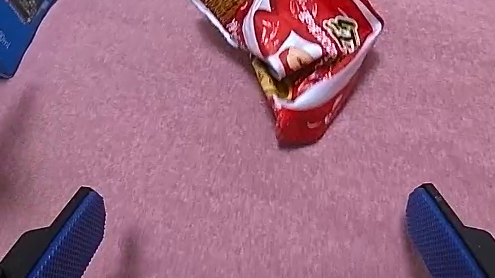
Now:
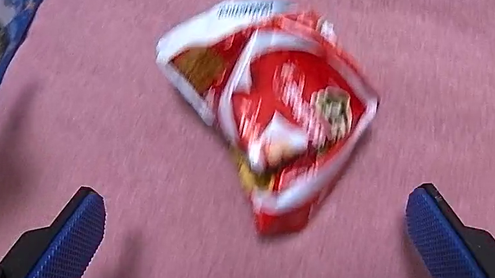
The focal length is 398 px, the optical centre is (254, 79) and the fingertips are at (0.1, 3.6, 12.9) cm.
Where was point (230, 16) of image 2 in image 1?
out of view
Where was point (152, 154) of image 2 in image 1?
[179, 83]
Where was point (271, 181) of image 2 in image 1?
[290, 89]
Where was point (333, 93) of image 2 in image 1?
[342, 21]
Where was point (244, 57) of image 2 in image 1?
out of view
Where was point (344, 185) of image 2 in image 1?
[356, 101]
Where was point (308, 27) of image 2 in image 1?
out of view
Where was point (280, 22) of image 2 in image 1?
out of view
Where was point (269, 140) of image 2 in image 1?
[288, 48]
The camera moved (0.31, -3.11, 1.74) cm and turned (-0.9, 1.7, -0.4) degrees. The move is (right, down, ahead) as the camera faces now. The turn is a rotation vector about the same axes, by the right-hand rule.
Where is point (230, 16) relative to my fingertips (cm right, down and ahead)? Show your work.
Match in image 1: out of view, so can't triangulate
Depth ≈ 14.7 cm
Right of the camera = (x - centre x) · depth / focal length = (230 - 254) · 14.7 / 398 = -0.9 cm
Down from the camera = (y - centre y) · depth / focal length = (16 - 79) · 14.7 / 398 = -2.3 cm
Offset = (right, down, depth) - fingertips = (-0.9, -2.3, 14.7) - (0.1, 3.6, 12.9) = (-1.0, -5.9, 1.8) cm
Would the fingertips close on that exact spot? no
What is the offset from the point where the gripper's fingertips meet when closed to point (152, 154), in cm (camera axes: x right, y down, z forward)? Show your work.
Match in image 1: (179, 83)
Lens distortion: small
With the camera's turn undone = (179, 83) rotated by (0.9, -1.7, 0.4) degrees = (167, 76)
Parallax in y = 76 - 154 = -78 px
Pixels from centre = 76 - 79 = -3 px
Depth = (focal length · move down - pixels from centre · move ahead) / parallax = (398 · (-3.11) - (-3) · 1.74) / (-78) = (-1237.78 - (-5.22)) / (-78) = -1232.56 / (-78) = 15.8 cm
Right of the camera ≈ -4.2 cm
Down from the camera ≈ 3.1 cm
Offset = (right, down, depth) - fingertips = (-4.2, 3.1, 15.8) - (0.1, 3.6, 12.9) = (-4.3, -0.5, 2.9) cm
Would the fingertips close on that exact spot? no
